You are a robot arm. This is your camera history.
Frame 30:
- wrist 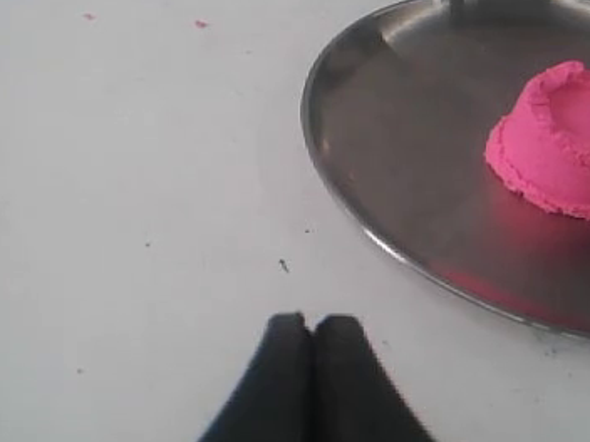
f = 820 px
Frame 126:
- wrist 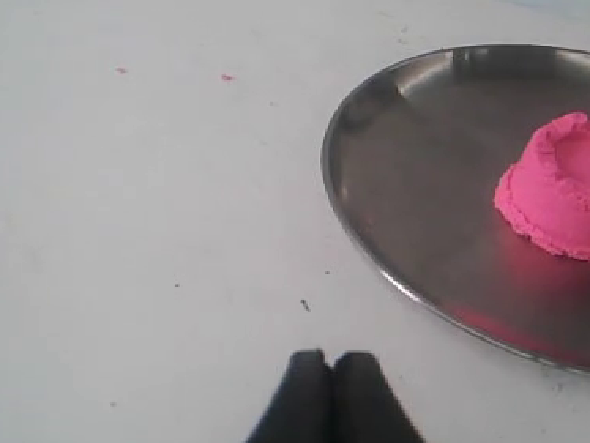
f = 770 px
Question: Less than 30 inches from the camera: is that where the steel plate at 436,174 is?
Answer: Yes.

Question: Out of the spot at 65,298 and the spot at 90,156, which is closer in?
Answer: spot at 65,298

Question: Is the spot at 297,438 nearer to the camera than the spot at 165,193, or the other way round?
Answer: spot at 297,438

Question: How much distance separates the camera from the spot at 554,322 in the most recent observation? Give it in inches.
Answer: 12.7

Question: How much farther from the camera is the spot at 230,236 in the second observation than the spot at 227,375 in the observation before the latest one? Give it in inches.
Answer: 2.8

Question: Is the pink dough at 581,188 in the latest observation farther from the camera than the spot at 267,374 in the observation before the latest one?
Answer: Yes.

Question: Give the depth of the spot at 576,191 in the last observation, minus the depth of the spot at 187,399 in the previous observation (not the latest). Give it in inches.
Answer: 2.4

